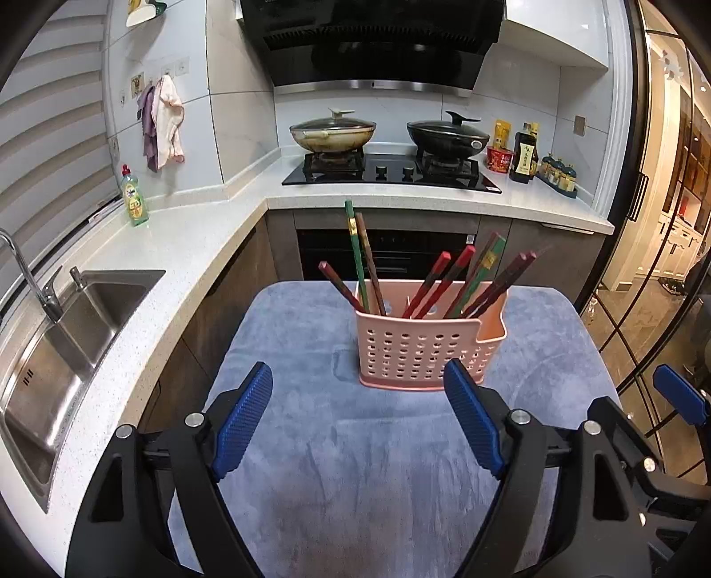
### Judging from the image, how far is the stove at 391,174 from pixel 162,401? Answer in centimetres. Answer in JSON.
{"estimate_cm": 94.4}

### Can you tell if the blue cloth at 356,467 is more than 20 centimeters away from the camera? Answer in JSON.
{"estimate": true}

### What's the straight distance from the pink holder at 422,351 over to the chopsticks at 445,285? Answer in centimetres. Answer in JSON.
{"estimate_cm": 10.5}

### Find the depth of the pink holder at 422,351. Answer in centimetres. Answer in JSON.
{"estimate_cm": 31.1}

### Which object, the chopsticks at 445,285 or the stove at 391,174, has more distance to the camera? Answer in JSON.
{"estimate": "stove"}

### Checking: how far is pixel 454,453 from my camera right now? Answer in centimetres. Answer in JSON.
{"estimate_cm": 28.5}

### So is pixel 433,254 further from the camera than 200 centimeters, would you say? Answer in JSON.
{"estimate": false}

